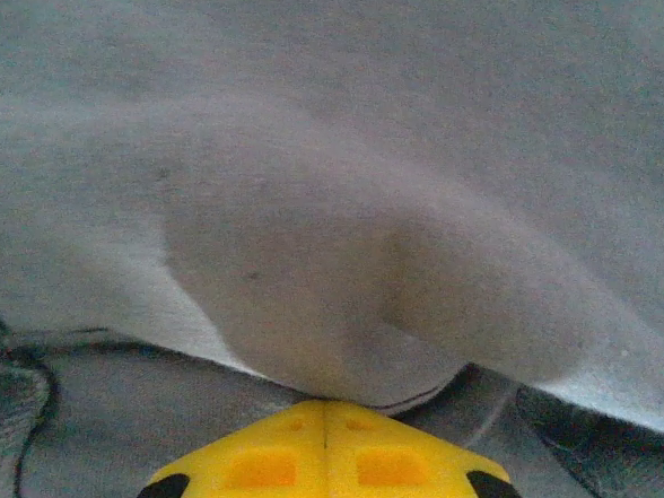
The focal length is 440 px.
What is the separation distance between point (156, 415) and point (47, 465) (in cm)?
2.4

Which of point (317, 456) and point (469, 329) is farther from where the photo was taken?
point (469, 329)

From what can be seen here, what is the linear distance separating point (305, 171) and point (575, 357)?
63 mm

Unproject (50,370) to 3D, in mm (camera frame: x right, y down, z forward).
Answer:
(-62, 27, 95)

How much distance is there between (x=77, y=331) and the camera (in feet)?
0.307

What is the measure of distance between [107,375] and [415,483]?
6.9 centimetres

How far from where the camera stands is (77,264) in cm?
8.4

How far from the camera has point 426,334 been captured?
3.59 inches

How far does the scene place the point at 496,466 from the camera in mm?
65

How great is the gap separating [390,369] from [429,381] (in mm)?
10

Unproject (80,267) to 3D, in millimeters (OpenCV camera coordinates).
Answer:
(-49, 4, 84)

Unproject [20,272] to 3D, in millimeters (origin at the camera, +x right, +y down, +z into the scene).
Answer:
(-60, 5, 84)

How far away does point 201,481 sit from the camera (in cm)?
6.1

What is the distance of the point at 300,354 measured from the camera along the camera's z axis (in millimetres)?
88

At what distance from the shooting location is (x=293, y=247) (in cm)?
8.2

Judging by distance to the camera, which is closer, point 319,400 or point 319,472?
point 319,472

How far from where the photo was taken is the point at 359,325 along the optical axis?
0.087 m

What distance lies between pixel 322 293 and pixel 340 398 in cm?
2.4

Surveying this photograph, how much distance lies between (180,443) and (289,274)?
46 mm

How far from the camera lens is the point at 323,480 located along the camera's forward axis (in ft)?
0.200
